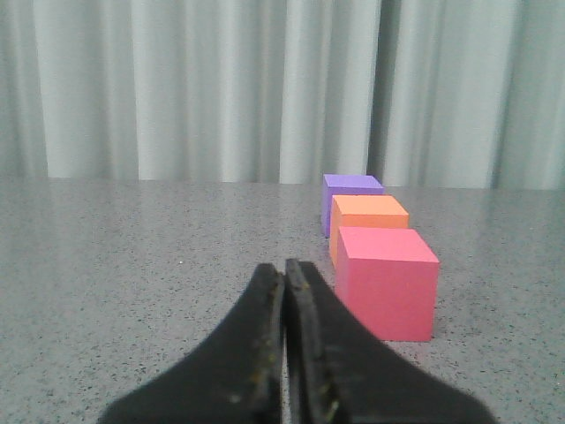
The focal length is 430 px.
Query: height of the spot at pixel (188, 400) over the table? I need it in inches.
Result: 5.2 inches
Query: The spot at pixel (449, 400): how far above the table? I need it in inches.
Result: 5.2 inches
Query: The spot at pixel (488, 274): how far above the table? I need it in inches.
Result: 0.0 inches
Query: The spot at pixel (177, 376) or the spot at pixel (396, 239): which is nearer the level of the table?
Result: The spot at pixel (396, 239)
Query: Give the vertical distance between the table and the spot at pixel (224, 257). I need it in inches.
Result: 0.0 inches
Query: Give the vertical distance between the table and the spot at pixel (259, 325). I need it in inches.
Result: 5.0 inches
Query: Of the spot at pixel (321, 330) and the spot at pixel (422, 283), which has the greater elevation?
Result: The spot at pixel (321, 330)
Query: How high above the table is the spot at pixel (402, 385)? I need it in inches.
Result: 5.2 inches
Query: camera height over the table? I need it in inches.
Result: 6.9 inches
